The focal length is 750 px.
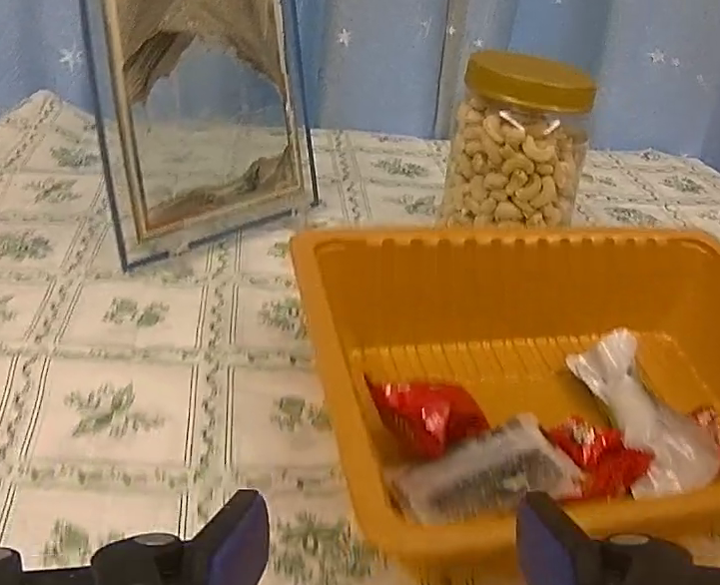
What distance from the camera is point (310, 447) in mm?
353

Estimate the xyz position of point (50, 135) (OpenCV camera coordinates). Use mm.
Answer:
(-295, -151, 657)

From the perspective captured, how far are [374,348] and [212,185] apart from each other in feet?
0.54

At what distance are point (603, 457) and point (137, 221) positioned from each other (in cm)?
30.6

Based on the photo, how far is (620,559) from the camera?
94mm

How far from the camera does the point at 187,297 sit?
0.45m

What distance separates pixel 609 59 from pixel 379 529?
713 millimetres

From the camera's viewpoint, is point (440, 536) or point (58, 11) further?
point (58, 11)

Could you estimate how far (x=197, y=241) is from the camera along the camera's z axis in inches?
19.22

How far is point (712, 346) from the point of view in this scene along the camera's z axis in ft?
1.38

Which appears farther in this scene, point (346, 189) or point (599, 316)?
point (346, 189)

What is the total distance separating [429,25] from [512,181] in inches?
11.84

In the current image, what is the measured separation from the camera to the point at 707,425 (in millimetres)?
365

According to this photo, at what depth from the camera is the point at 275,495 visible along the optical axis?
32.5cm

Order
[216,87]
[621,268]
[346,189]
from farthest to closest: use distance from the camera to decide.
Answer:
[346,189]
[216,87]
[621,268]

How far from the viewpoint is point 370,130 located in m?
0.78

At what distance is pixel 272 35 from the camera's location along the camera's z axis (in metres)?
0.51

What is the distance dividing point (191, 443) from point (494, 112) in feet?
0.97

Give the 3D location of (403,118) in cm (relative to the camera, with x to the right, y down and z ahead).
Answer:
(4.5, -18.5, 77.5)

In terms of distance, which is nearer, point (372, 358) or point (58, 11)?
point (372, 358)

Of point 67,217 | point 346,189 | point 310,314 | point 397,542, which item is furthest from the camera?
point 346,189

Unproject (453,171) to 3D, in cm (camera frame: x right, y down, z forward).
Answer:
(6.8, -8.8, 53.4)

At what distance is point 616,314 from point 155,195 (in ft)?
0.98
